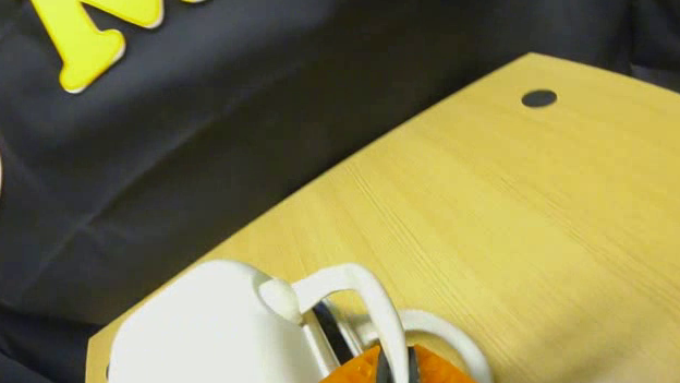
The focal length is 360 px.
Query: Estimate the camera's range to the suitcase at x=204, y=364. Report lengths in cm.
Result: 15.5
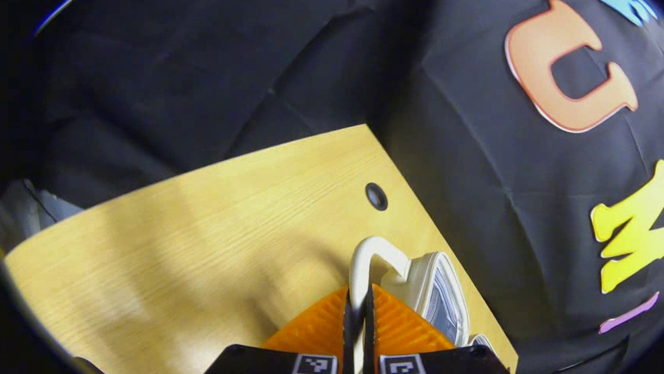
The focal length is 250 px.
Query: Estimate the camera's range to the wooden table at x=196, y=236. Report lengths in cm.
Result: 17.9
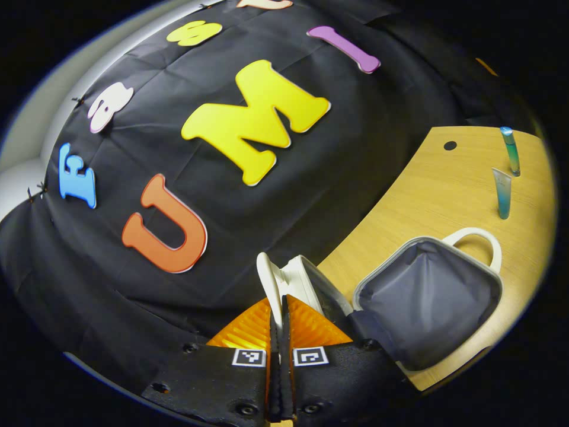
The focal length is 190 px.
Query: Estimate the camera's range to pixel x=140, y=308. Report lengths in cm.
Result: 48.8
